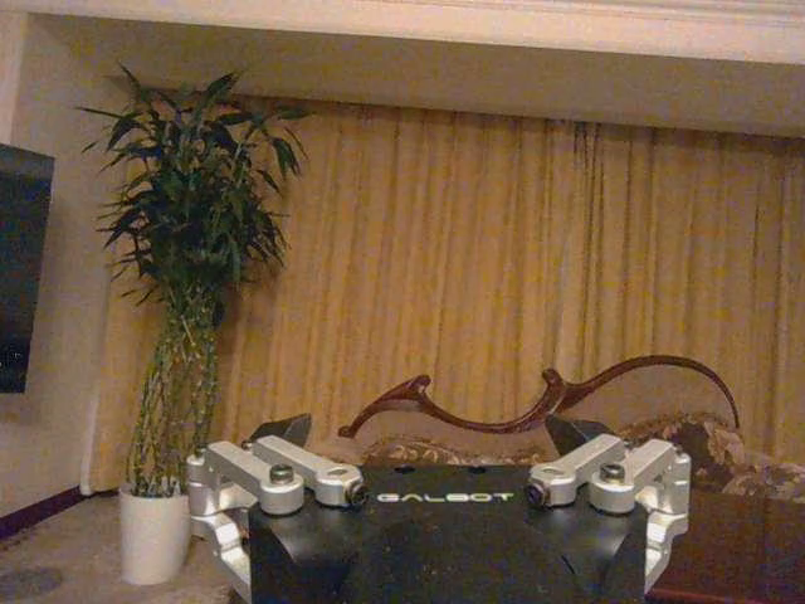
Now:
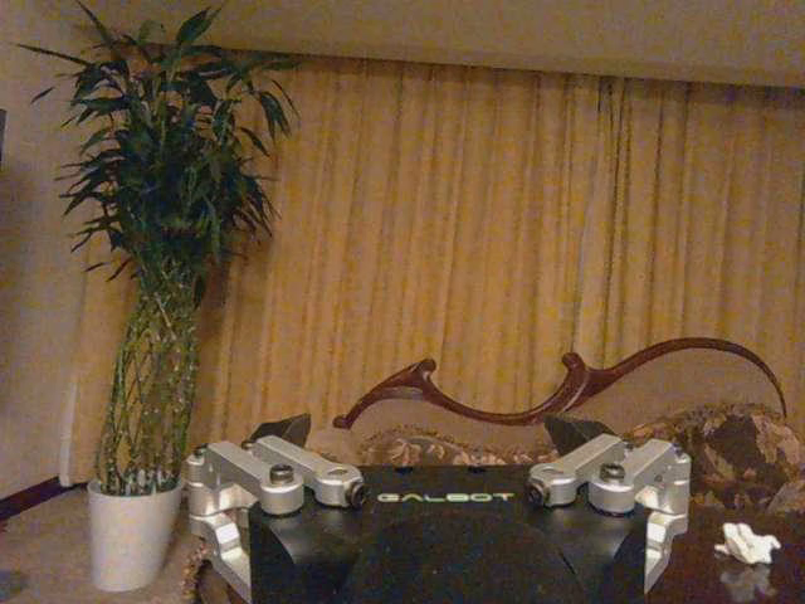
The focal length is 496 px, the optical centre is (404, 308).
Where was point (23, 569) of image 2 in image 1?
[58, 566]
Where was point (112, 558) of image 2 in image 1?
[141, 554]
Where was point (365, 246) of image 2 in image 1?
[365, 272]
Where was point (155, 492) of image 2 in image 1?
[178, 495]
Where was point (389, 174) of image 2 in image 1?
[387, 207]
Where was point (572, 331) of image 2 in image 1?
[552, 350]
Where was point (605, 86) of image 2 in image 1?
[580, 129]
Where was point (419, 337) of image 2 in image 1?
[415, 356]
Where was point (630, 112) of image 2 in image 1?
[603, 153]
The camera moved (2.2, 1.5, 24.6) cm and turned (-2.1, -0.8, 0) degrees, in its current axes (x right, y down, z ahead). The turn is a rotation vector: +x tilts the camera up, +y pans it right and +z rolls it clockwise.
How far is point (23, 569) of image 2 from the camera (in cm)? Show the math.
In image 1: (58, 566)
Lens distortion: small
Without the rotation = (58, 566) rotated by (2.1, 0.8, 0) degrees = (74, 541)
Shift in x = 74 - 23 = 51 px
Pixels from centre = 74 - 404 = -330 px
Depth = (focal length * move right - pixels from centre * move ahead) / shift = (496 * 2.2 - (-330) * 24.6) / 51 = (1091.2 - (-8118)) / 51 = 9209.2 / 51 = 180.6 cm
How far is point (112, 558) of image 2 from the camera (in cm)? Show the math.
In image 1: (141, 554)
Lens distortion: small
Without the rotation = (141, 554) rotated by (2.1, 0.8, 0) degrees = (154, 530)
Shift in x = 154 - 112 = 42 px
Pixels from centre = 154 - 404 = -250 px
Depth = (focal length * move right - pixels from centre * move ahead) / shift = (496 * 2.2 - (-250) * 24.6) / 42 = (1091.2 - (-6150)) / 42 = 7241.2 / 42 = 172.4 cm
